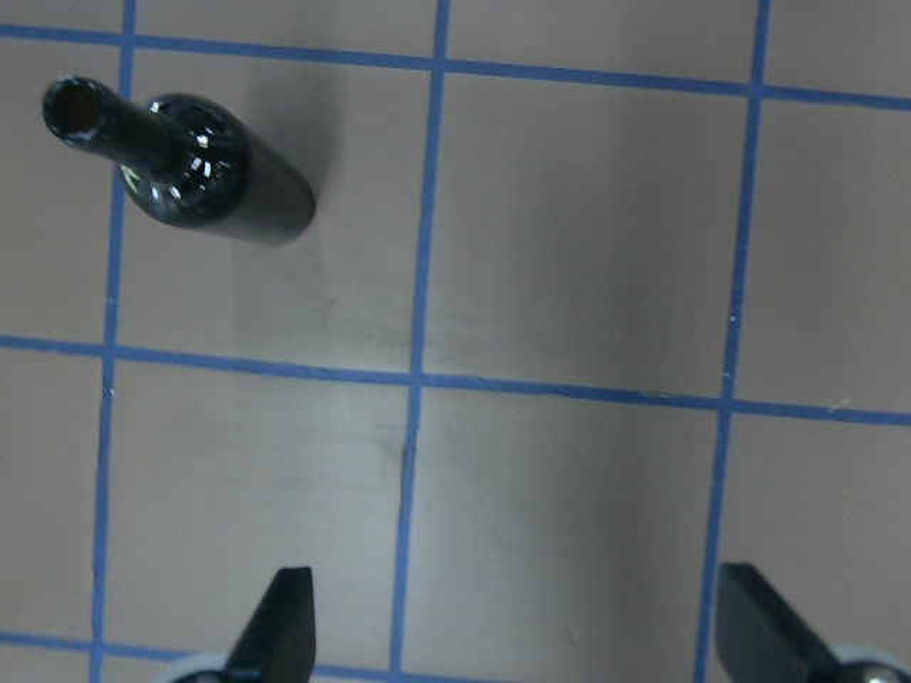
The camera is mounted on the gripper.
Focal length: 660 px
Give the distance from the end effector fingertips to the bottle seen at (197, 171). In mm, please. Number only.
265
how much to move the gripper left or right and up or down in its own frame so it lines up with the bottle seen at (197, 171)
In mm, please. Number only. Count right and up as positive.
-144, 126
